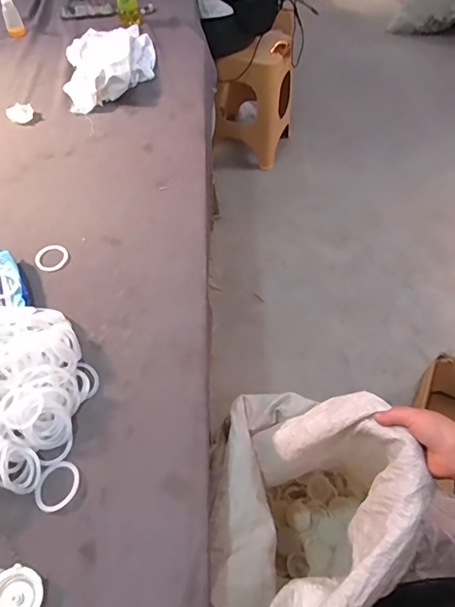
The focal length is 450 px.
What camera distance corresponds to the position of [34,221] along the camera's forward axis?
34.45 inches

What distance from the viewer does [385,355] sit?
1592mm

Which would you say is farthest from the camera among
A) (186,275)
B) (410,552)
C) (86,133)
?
(86,133)

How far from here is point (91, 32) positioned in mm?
1358

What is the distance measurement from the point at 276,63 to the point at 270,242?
0.797m

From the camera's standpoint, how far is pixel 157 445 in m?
0.608

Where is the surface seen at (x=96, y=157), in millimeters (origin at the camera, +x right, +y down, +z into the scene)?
(-299, -334, 1028)

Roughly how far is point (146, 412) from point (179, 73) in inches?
39.88

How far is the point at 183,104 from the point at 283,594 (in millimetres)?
1085

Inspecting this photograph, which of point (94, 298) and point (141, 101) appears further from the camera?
point (141, 101)

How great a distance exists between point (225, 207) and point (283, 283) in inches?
17.79

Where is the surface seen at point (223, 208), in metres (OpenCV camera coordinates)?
(-0.015, -0.403, 1.915)

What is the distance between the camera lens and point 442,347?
64.50 inches

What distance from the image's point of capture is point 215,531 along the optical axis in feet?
2.130

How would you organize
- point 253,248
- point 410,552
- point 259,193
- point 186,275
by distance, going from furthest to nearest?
point 259,193
point 253,248
point 186,275
point 410,552

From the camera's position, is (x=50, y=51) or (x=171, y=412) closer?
(x=171, y=412)

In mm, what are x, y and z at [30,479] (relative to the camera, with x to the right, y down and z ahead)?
(-251, 225, 575)

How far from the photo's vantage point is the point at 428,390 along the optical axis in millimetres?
1383

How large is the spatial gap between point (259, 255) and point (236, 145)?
27.29 inches

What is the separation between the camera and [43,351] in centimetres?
64.7

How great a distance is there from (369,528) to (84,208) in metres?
0.752

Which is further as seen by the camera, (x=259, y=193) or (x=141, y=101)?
(x=259, y=193)

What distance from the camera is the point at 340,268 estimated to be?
5.700ft
